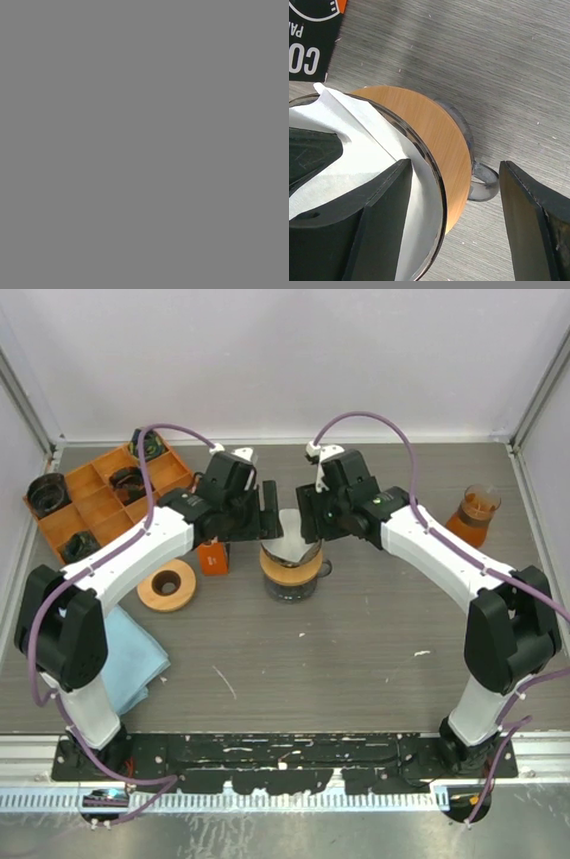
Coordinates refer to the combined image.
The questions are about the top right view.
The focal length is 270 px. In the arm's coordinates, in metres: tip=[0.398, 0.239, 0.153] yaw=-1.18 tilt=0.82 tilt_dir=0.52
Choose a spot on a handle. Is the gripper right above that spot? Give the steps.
Handle: pixel (483, 185)
Where the gripper would land: (461, 157)
Gap right in the picture ≈ 0.013 m
Gap up in the picture ≈ -0.026 m
Picture right, in the arm's axes = (cos(yaw), sin(yaw)) = (cos(-1.18), sin(-1.18)) = (0.381, -0.925)
Picture up, in the arm's axes = (-sin(yaw), cos(yaw)) = (0.925, 0.381)
Move = gap right × picture right + gap up × picture up = 0.013 × (0.381, -0.925) + (-0.026) × (0.925, 0.381) = (-0.019, -0.022) m
Goal = tip + move = (0.398, 0.239) + (-0.019, -0.022) = (0.379, 0.217) m
Distance to move = √((-0.019)² + (-0.022)²) = 0.029 m
Lined up (within 0.02 m)? 0.029 ≥ 0.02, so no
